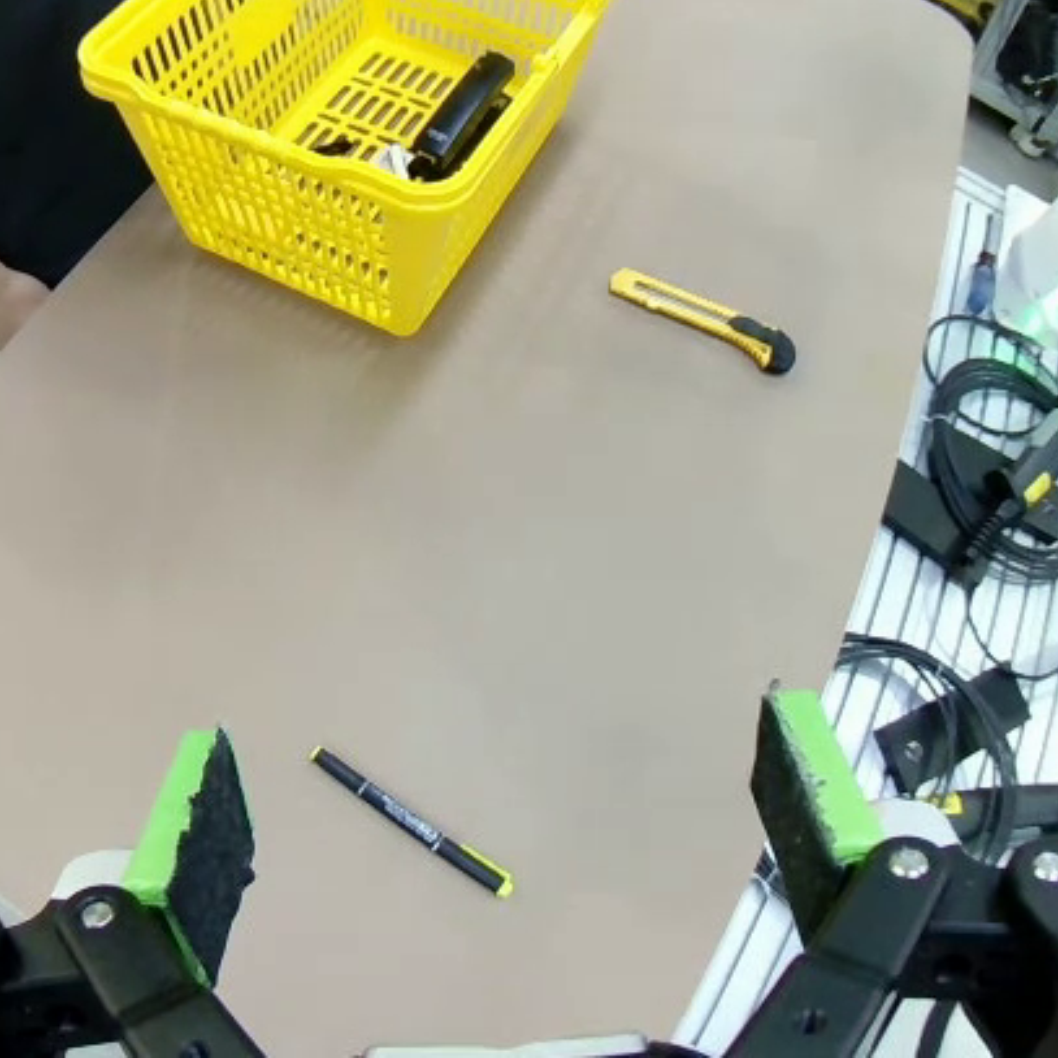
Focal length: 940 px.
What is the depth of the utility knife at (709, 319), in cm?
68.6
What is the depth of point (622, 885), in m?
0.483
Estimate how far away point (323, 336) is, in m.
0.639
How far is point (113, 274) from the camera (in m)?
0.655
